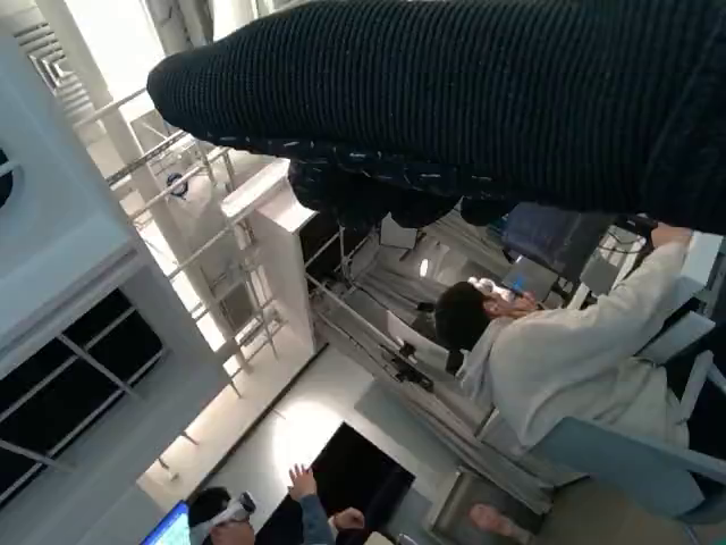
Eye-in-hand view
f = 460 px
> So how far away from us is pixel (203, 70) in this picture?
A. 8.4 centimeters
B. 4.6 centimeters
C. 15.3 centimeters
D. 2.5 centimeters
A
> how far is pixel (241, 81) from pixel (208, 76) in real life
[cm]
0.8 centimeters
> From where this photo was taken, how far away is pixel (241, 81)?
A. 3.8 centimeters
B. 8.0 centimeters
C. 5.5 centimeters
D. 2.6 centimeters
B
